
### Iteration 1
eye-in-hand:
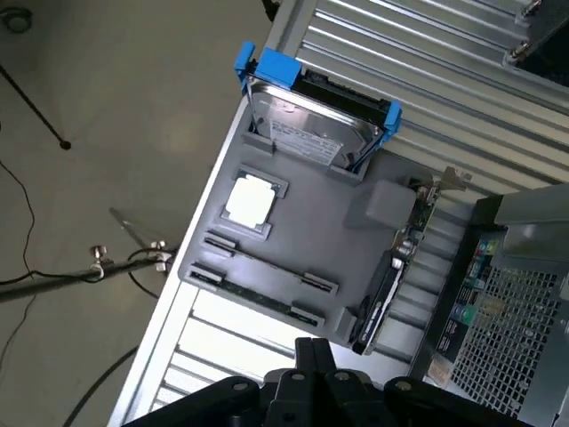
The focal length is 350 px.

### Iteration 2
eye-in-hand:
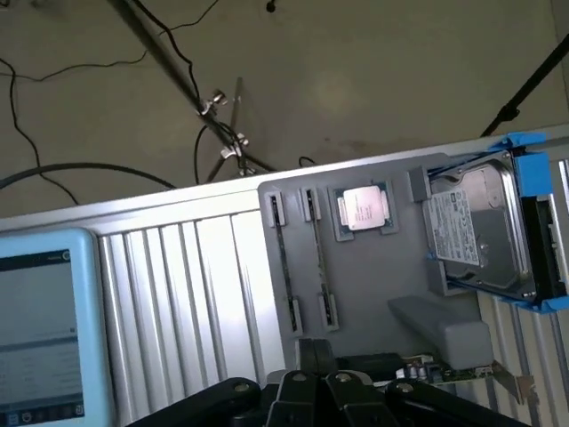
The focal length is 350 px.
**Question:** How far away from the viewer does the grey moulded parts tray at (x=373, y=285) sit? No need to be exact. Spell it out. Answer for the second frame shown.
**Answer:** Thirty-seven centimetres

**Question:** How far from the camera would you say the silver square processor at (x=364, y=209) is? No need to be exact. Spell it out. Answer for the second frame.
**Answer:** Thirty-five centimetres

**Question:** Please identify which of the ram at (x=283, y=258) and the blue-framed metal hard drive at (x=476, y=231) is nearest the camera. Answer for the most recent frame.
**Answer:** The blue-framed metal hard drive

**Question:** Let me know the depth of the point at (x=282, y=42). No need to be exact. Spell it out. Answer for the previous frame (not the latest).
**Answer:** Thirty-nine centimetres

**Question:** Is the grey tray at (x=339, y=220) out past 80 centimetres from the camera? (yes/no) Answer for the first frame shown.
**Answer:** No

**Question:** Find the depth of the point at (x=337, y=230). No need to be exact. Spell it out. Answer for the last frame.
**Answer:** Thirty-six centimetres

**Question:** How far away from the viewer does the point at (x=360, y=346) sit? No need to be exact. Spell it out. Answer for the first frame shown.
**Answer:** Thirty centimetres

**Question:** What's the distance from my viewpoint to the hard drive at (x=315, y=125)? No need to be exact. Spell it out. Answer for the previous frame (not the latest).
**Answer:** Twenty-six centimetres

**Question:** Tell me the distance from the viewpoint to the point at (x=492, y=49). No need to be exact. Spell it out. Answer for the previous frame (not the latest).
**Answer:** Thirty-nine centimetres

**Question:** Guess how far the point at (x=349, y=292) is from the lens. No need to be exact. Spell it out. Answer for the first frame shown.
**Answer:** Thirty-seven centimetres

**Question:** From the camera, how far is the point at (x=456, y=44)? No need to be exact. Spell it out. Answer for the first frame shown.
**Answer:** Thirty-nine centimetres

